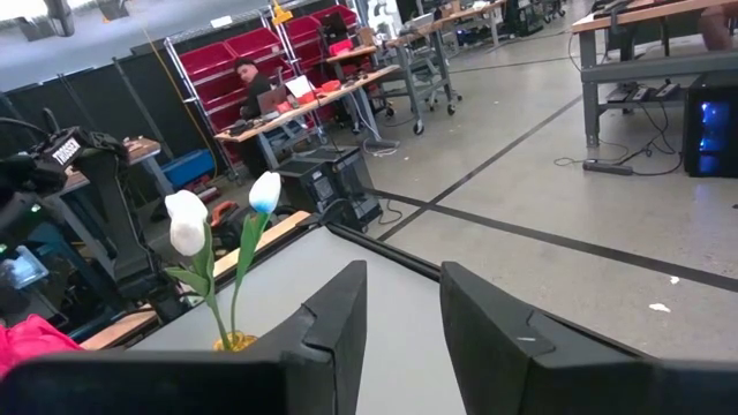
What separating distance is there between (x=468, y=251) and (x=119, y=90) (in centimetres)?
373.4

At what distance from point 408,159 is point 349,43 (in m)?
1.67

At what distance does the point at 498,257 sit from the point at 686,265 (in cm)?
74.4

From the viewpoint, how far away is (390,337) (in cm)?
53.9

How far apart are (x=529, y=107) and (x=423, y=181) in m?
1.51

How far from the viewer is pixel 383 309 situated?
59.5 centimetres

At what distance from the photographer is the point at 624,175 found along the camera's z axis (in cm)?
215.2

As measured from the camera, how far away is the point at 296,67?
435.5cm

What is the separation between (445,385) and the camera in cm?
44.4

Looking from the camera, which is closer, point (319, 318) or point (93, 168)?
point (319, 318)

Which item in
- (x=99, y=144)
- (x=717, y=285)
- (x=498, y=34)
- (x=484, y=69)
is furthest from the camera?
(x=498, y=34)

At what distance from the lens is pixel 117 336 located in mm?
748

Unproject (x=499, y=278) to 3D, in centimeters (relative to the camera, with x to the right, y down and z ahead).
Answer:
(61.3, 32.6, 176.8)

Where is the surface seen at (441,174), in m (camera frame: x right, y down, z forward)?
(0.559, -0.280, 2.971)

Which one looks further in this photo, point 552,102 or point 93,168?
point 552,102

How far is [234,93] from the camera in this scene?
3.93 metres

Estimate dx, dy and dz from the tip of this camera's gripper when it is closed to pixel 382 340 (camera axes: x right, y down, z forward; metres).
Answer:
(0.006, 0.171, 0.430)

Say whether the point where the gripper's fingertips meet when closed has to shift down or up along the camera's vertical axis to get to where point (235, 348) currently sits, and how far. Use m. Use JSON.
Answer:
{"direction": "down", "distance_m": 0.162}

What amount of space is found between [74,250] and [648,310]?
3.05 meters

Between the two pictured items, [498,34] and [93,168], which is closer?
[93,168]

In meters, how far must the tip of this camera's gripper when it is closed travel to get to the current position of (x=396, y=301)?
0.51

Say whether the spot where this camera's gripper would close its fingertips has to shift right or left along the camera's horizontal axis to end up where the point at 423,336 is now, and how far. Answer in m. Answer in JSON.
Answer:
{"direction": "right", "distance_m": 0.064}

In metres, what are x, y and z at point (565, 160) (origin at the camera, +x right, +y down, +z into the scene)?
(1.331, -0.335, 2.534)

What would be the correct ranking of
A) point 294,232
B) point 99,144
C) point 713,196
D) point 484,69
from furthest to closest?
point 484,69 → point 713,196 → point 294,232 → point 99,144

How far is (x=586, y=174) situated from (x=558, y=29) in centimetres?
502.4

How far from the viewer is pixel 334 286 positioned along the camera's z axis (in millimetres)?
85

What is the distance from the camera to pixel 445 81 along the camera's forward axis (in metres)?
4.18
